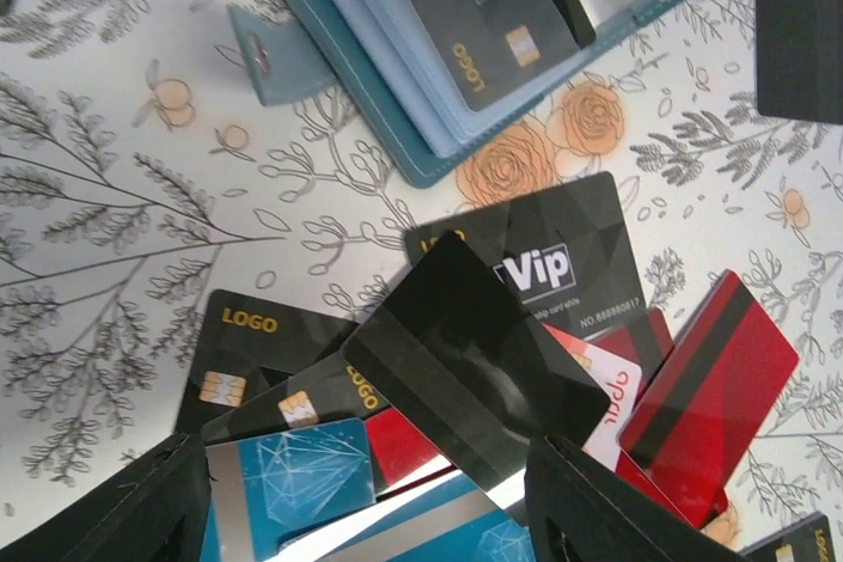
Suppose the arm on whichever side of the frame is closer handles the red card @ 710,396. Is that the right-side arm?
yes
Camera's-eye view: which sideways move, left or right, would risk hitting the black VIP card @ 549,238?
right
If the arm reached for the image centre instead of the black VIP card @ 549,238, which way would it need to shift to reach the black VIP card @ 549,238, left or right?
right
